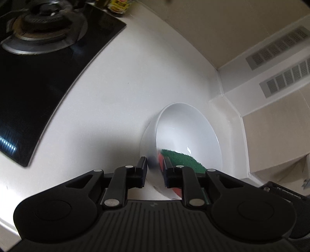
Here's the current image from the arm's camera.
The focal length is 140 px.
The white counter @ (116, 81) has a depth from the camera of 26 cm.
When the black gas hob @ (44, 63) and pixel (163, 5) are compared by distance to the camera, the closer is the black gas hob @ (44, 63).
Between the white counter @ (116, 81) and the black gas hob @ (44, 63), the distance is 14 cm.
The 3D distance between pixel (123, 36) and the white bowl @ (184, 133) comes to 29 cm.
